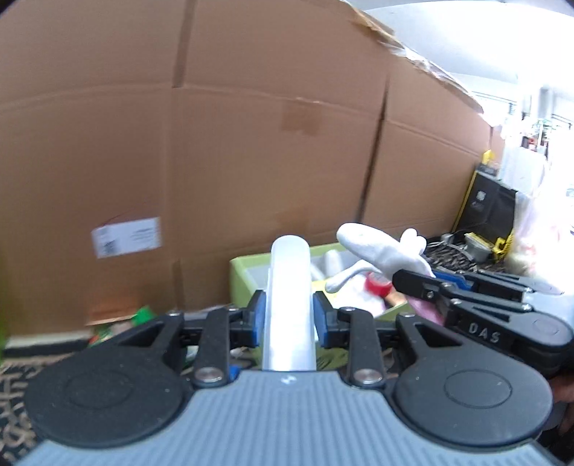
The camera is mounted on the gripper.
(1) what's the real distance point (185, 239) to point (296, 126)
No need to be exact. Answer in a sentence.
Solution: The Euclidean distance from point (185, 239) to point (296, 126) measures 21 cm.
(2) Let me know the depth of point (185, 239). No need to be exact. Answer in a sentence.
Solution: Along the camera's viewing axis, point (185, 239) is 33 cm out.
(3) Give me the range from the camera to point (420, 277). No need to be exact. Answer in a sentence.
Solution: The distance between the camera and point (420, 277) comes out to 15 cm.
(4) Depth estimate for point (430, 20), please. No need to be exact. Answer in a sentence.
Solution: Measured from the camera, point (430, 20) is 119 cm away.
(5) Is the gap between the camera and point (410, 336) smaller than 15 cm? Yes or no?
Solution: yes
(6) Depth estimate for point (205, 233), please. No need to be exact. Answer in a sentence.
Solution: The estimated depth of point (205, 233) from the camera is 34 cm.
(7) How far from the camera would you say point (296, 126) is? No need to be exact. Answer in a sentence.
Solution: The camera depth at point (296, 126) is 35 cm.
